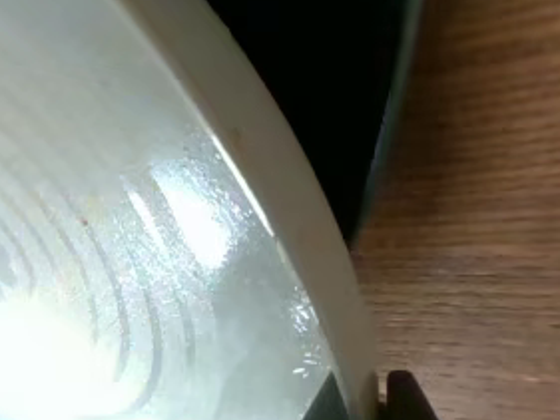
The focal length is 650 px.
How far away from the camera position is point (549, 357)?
0.117 m

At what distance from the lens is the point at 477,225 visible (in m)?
0.111

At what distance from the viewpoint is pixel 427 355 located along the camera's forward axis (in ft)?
0.434

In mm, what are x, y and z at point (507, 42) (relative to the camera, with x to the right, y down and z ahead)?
(34, -25, 93)

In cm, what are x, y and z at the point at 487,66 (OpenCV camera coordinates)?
(3.2, -2.2, 9.6)

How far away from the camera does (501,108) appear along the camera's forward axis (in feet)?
0.323

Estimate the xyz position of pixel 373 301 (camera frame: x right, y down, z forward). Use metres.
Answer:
(0.020, 0.019, 0.132)

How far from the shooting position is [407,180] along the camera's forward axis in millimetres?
114

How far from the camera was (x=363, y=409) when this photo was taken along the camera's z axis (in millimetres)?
78

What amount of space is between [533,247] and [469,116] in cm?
2.6

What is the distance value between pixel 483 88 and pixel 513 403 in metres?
0.066

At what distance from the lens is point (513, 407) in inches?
5.00

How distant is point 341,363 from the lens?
3.14 inches

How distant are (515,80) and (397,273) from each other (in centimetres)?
4.6

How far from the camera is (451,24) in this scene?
0.096 metres

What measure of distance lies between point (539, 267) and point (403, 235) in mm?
25
